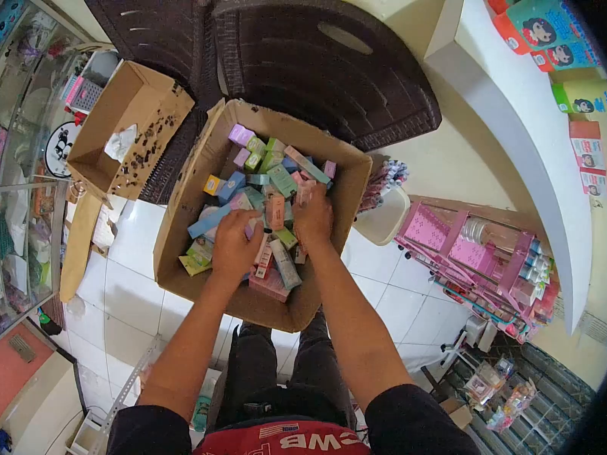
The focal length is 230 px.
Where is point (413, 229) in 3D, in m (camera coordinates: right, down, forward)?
(0.485, 0.011, 0.953)

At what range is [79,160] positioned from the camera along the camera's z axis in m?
0.400

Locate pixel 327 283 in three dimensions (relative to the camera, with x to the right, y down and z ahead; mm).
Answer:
(41, 94, 388)

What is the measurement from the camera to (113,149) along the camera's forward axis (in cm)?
48.8

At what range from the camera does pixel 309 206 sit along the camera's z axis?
1.637 ft

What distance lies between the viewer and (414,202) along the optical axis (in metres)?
0.938

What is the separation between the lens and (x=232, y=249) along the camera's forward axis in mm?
384

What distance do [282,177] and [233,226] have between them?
0.704 feet

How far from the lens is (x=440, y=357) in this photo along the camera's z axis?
169.3 cm

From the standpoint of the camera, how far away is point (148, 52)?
0.396 m

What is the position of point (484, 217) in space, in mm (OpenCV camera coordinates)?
(604, -27, 603)

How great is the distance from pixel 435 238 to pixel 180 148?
111.6 centimetres

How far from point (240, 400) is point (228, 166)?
2.109 ft

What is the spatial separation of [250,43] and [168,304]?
1308 mm

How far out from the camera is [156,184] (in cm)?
58.5

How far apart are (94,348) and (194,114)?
1.604 metres

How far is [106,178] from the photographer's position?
0.504 m
